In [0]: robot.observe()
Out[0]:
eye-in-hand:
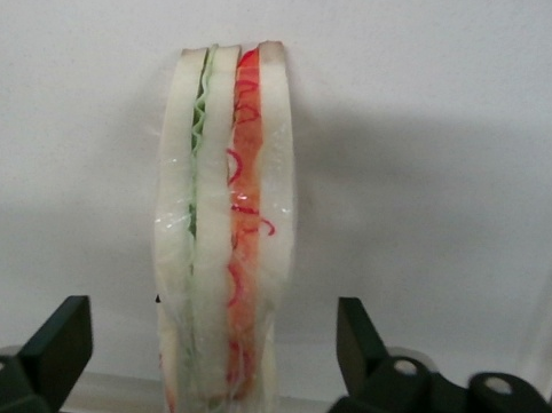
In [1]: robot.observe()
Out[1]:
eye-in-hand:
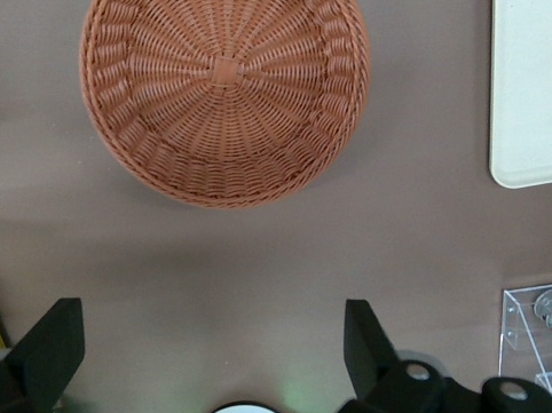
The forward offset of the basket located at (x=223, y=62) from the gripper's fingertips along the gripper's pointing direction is 0.34 m.
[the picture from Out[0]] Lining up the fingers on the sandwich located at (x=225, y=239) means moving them 0.00 m right and 0.03 m up.
